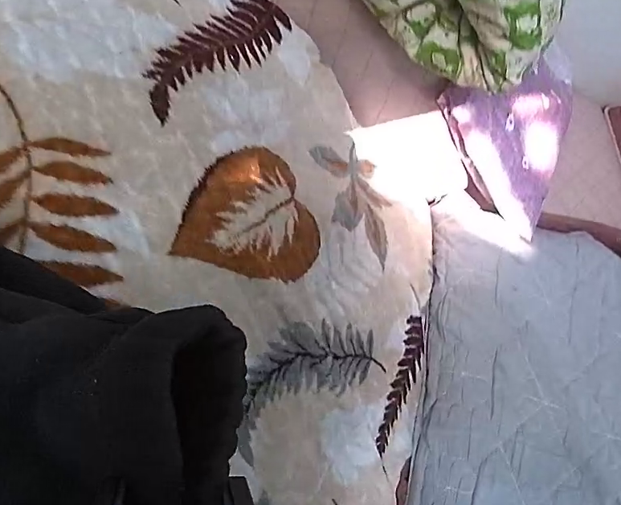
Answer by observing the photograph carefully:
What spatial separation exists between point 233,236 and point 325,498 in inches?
8.87

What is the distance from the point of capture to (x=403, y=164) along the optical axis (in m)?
0.628

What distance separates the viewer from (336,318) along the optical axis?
1.377 feet

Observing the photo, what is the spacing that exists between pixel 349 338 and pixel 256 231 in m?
0.147

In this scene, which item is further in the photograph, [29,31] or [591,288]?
[591,288]

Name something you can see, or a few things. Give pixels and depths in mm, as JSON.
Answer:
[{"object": "leaf-patterned blanket", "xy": [34, 76], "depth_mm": 211}, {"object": "purple cloth", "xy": [516, 141], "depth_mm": 583}, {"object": "grey pillow", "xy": [525, 455], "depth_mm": 508}]

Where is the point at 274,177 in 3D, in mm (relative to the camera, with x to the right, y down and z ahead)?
(-26, -58, 379)

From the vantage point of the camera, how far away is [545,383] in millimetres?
549

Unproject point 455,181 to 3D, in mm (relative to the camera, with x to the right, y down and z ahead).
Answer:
(203, -103, 661)

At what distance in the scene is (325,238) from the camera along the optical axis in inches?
16.89

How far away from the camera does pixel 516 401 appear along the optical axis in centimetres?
53.5

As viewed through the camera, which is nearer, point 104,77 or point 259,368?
point 104,77

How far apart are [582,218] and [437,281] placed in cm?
28.7

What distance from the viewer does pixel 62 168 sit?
21.8 cm

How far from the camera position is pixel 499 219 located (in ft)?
2.105

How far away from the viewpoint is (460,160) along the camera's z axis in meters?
0.619

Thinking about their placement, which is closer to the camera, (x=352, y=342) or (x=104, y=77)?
(x=104, y=77)

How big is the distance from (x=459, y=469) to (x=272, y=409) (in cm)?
29.3
